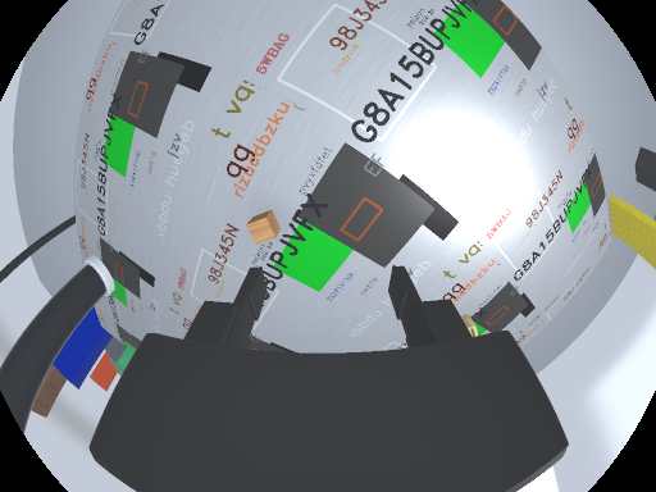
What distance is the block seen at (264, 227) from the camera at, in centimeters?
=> 20.1 cm from the camera.
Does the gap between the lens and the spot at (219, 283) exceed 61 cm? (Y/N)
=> N
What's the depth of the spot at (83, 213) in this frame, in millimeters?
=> About 218 mm.
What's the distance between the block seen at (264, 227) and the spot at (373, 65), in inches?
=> That's roughly 7.0 in.
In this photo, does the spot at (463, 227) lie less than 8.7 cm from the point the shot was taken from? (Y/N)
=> N
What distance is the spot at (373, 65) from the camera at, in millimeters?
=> That's 145 mm.
